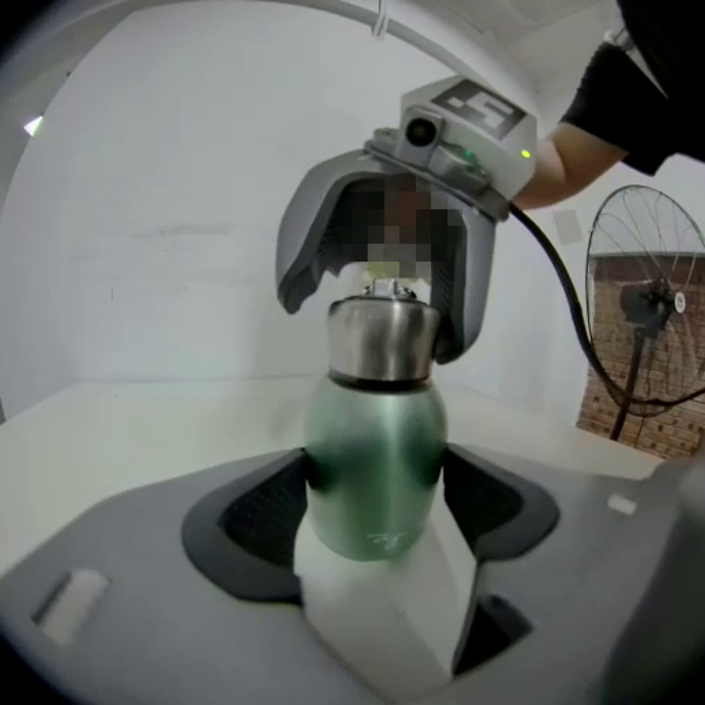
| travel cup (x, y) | [376, 453] |
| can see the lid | true |
